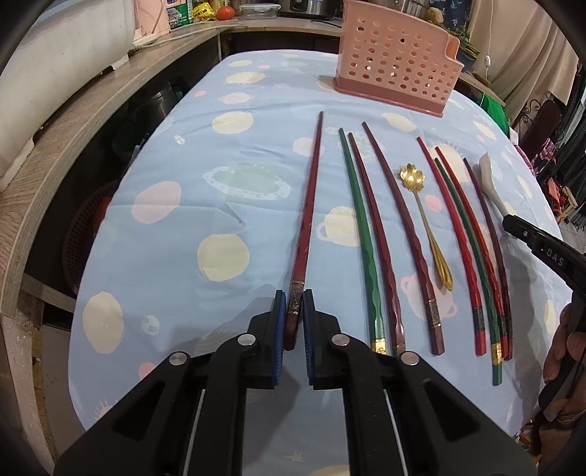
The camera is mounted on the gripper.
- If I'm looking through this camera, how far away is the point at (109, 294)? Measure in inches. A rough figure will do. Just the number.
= 5
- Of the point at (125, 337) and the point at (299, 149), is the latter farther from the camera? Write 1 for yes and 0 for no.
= 1
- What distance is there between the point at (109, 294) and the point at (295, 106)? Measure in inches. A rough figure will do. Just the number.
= 11
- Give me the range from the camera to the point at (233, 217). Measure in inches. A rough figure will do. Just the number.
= 6
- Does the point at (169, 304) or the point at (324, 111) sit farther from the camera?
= point at (324, 111)
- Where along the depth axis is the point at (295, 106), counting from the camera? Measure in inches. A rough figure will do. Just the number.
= 9
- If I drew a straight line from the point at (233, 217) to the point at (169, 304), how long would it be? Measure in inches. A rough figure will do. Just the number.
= 3
